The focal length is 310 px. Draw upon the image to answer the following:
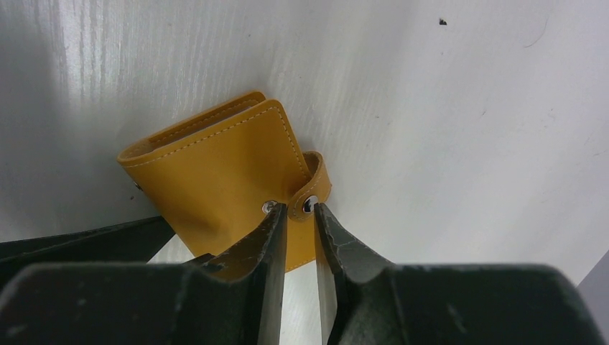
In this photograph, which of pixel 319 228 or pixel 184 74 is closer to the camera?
pixel 319 228

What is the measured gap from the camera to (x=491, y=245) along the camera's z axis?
27.5cm

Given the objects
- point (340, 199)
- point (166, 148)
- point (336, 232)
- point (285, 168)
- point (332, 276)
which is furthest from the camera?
point (340, 199)

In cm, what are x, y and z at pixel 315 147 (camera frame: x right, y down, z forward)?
(0.7, -1.5, 17.5)

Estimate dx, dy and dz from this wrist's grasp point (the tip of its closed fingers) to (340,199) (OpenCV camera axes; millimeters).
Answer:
(25, 0, 50)

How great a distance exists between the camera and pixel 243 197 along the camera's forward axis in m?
0.148

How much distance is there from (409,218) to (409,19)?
134 millimetres

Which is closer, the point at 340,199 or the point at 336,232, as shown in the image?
the point at 336,232

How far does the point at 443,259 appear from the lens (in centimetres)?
26.5

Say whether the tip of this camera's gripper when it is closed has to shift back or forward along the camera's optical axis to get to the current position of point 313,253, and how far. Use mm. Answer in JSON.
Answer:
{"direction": "forward", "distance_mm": 31}

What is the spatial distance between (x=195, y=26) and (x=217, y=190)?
71mm

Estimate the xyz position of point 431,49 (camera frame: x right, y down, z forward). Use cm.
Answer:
(7.0, -6.7, 16.7)

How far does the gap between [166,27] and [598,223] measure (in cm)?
41.4

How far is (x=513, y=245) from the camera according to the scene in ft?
0.936

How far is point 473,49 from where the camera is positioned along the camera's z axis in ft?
0.571

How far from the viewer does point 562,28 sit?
0.606 ft

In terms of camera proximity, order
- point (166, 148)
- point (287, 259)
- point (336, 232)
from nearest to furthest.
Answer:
point (336, 232) → point (166, 148) → point (287, 259)

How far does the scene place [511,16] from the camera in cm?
17.1

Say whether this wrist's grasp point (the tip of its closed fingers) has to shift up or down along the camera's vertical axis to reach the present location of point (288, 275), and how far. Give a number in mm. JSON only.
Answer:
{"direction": "down", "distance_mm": 55}

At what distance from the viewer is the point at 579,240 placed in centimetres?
31.8

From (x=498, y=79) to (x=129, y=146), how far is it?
0.694ft

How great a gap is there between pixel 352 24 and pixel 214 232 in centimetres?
12.2

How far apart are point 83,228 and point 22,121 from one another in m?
0.059

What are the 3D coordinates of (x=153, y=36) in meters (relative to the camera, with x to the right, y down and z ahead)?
(-0.062, -0.057, 0.128)

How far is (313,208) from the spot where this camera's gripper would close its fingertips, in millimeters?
9

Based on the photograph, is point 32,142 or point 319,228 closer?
point 319,228

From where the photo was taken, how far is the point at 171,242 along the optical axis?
7.08 inches
